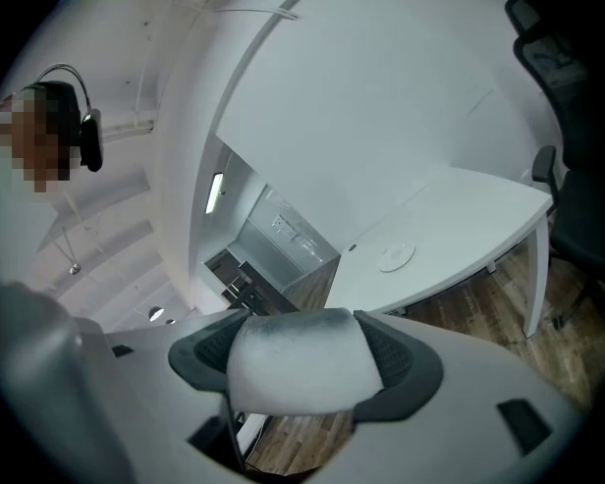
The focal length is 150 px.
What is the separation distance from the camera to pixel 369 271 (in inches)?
21.64

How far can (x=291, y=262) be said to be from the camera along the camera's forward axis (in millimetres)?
4283

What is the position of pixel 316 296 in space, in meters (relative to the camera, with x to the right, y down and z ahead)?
(0.270, 1.044, 2.705)

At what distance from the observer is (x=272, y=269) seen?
474.9 cm

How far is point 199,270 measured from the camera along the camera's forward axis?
359.0cm

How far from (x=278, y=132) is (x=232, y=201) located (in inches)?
134.65

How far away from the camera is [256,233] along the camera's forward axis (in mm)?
4178

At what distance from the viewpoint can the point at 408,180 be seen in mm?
663

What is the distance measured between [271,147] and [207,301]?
16.751ft

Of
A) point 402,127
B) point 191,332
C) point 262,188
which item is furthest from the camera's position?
point 262,188

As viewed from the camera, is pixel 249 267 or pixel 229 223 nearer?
pixel 249 267

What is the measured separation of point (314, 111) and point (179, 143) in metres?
1.452

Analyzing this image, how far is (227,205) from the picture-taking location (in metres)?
3.751

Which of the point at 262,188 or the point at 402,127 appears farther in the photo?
the point at 262,188

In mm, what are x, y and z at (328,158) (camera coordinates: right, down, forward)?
(151, -480, 777)

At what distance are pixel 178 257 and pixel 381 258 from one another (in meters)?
3.673

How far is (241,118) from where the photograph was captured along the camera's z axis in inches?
32.17

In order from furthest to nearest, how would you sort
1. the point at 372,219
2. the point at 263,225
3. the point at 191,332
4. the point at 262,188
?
the point at 263,225 → the point at 262,188 → the point at 372,219 → the point at 191,332

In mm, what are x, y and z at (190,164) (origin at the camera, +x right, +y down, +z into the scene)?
(-1130, -779, 1168)

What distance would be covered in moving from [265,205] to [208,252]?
2224 mm

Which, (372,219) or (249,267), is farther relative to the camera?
(249,267)

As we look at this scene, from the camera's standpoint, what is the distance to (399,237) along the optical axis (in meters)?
0.549

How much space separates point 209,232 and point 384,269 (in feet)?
15.777
